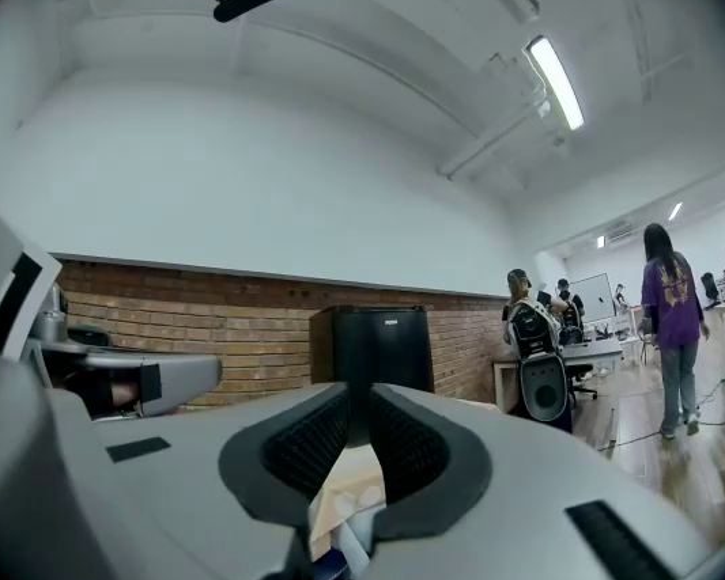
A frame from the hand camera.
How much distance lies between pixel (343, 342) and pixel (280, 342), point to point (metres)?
0.484
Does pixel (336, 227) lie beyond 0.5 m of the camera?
Yes.
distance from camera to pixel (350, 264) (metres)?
1.156
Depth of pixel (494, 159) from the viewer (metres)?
2.069
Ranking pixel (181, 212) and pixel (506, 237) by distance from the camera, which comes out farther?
pixel (506, 237)
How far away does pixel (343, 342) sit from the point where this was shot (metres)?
0.664
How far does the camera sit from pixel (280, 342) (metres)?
0.985
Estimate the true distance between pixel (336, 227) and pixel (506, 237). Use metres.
2.686
